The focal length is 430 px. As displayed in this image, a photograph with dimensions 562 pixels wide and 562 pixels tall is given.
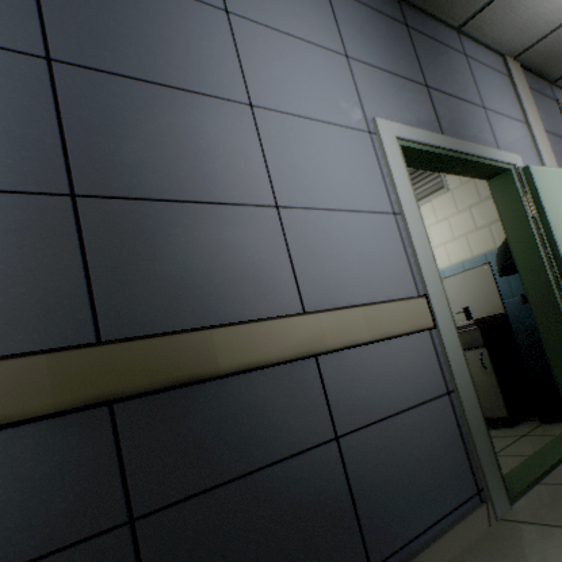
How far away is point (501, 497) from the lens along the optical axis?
2.13m

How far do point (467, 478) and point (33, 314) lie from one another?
2.02 m

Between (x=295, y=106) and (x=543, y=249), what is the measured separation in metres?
2.43

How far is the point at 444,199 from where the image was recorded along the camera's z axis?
470cm

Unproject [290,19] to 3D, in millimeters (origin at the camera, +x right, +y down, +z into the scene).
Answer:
(48, -1366, 2351)

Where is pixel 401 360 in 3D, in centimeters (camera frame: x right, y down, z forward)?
(57, 38, 204)

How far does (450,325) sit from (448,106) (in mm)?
1766

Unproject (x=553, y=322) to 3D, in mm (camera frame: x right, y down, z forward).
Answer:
(2088, 331, 3347)

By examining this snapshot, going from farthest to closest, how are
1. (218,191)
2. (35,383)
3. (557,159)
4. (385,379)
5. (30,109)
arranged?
(557,159), (385,379), (218,191), (30,109), (35,383)

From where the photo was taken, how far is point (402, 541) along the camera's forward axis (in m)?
1.71

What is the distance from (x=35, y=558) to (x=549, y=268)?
3668mm

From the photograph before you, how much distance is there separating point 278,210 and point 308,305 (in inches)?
16.7

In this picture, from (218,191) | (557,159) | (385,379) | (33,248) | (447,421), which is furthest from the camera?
(557,159)

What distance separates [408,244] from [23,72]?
1.85 meters

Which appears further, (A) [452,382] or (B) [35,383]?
(A) [452,382]

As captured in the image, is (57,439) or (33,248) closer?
(57,439)

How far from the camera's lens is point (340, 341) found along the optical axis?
1.77 metres

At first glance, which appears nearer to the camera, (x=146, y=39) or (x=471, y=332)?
(x=146, y=39)

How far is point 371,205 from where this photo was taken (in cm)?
228

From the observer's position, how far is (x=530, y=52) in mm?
4260

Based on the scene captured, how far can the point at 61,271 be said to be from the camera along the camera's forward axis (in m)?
1.26

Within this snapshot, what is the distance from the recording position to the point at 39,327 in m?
1.18

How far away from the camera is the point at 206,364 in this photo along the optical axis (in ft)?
4.54
